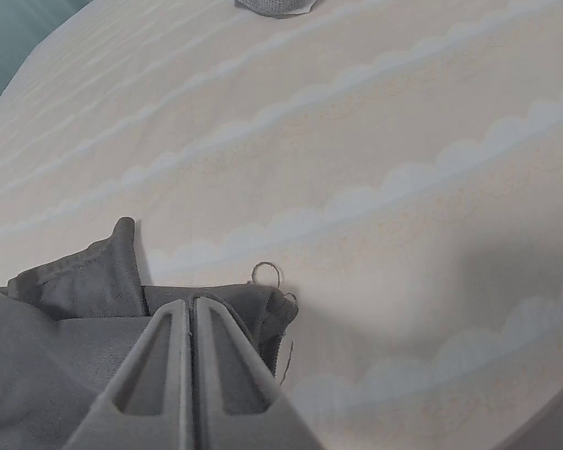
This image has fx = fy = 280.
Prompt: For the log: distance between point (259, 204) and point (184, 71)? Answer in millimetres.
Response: 171

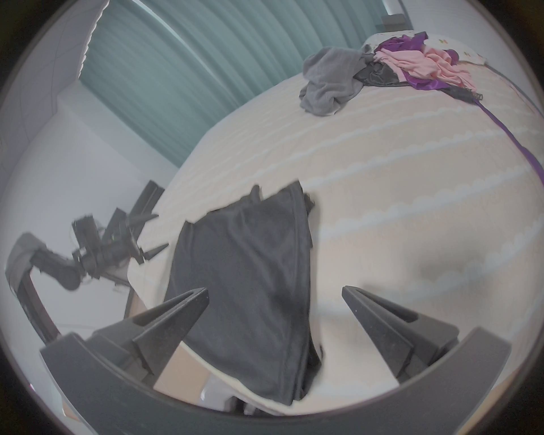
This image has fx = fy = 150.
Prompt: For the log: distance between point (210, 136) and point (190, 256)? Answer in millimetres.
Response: 1010

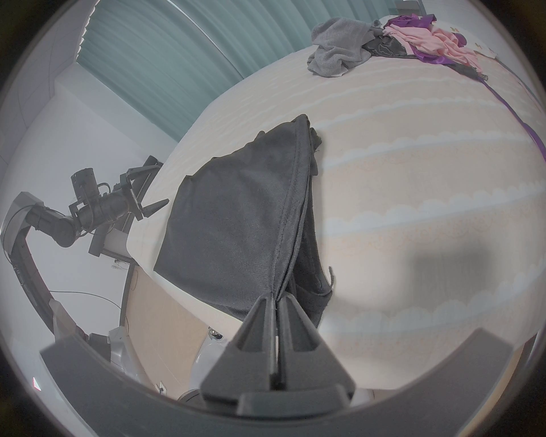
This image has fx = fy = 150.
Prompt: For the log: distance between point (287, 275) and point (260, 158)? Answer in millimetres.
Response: 154

